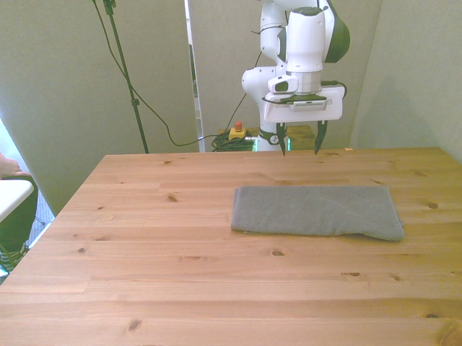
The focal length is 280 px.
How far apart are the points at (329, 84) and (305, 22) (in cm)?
16.1
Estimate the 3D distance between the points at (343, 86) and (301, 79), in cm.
12.2
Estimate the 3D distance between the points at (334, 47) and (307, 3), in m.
0.194
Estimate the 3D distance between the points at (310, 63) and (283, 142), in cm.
21.0
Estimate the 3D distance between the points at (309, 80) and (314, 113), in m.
0.094
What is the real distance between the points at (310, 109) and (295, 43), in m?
0.162
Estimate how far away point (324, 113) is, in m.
0.712
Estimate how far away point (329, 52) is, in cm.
70.5
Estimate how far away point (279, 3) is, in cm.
81.8
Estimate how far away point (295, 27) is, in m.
0.614
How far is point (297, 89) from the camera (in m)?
0.664
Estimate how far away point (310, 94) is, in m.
0.681
